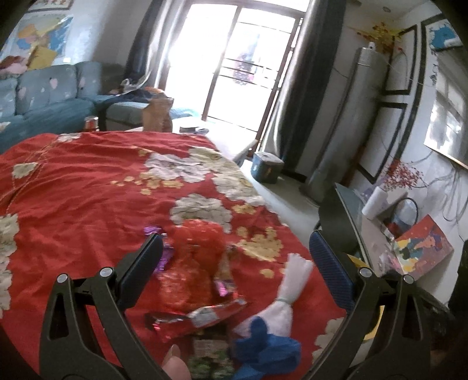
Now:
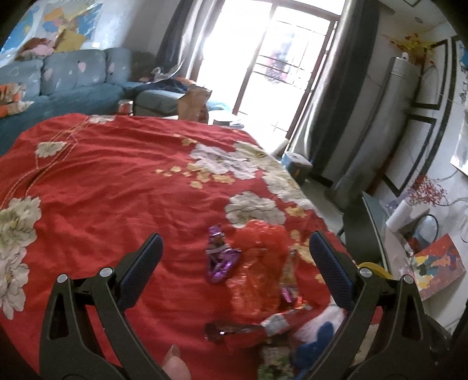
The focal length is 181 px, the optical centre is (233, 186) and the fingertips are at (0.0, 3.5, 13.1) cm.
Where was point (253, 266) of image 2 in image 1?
[185, 261]
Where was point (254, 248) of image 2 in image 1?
[187, 245]
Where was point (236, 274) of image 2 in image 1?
[168, 269]
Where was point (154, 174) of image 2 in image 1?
[109, 185]
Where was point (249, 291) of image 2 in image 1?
[178, 284]
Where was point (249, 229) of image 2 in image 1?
[184, 228]
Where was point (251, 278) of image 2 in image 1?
[181, 272]
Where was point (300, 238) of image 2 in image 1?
[247, 235]
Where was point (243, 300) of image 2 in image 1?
[169, 291]
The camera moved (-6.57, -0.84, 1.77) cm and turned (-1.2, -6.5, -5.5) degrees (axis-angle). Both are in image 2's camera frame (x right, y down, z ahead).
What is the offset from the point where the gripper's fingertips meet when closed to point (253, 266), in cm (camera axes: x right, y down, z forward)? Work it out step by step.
In image 1: (185, 261)
Lens distortion: too large to triangulate
Depth by eye ≈ 18.8 cm
Right of the camera ≈ 2.2 cm
Down from the camera ≈ 9.0 cm
From the fingertips = (right, down, depth) − fingertips = (2.2, 9.0, 18.8) − (0.0, 3.5, 13.1) = (2.2, 5.5, 5.7) cm
Between the fingers? no
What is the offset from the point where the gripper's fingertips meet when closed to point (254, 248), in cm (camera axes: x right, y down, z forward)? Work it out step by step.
In image 1: (187, 245)
Lens distortion: too large to triangulate
Depth by eye ≈ 20.4 cm
Right of the camera ≈ 2.4 cm
Down from the camera ≈ 7.4 cm
From the fingertips = (right, down, depth) − fingertips = (2.4, 7.4, 20.4) − (0.0, 3.5, 13.1) = (2.4, 3.9, 7.3) cm
Between the fingers? no
